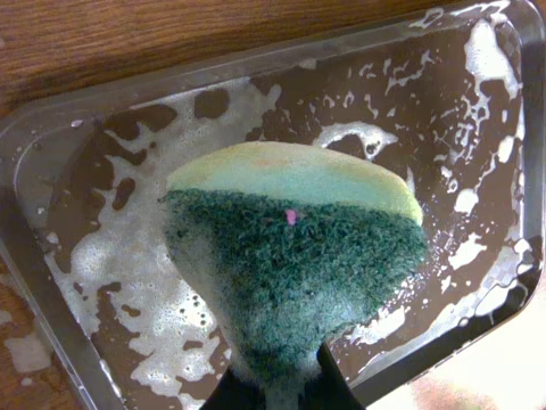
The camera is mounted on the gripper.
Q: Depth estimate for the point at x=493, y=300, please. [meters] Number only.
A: 0.369
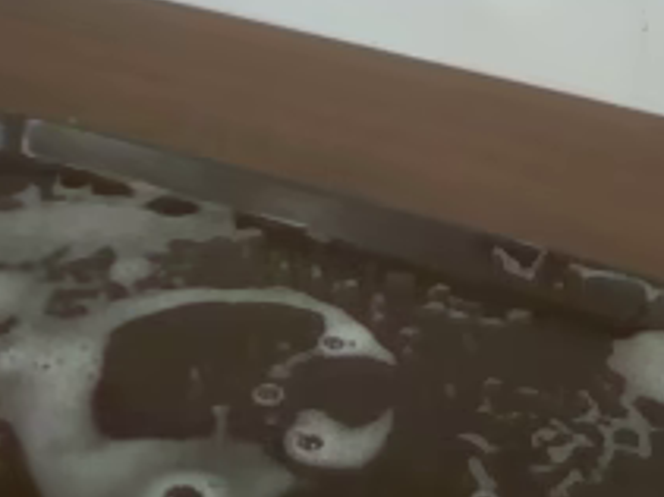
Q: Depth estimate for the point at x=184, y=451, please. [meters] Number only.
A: 0.347
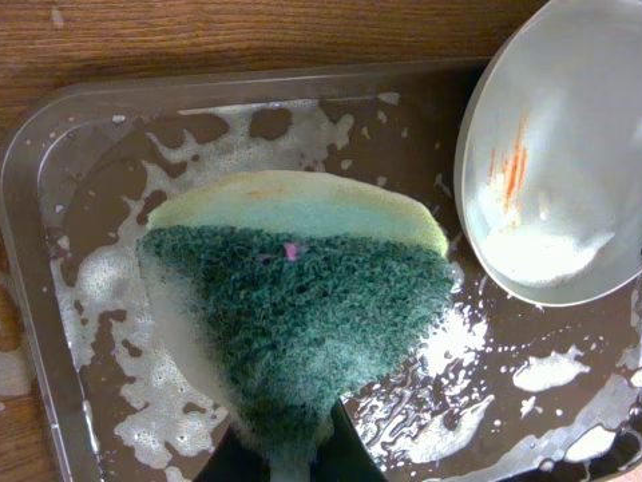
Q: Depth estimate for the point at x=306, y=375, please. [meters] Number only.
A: 0.074
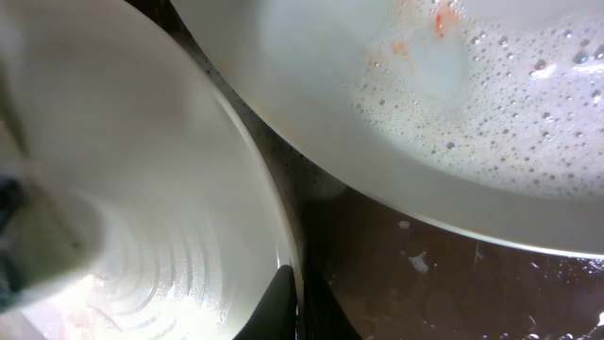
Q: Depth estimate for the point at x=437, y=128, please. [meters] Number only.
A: 0.080
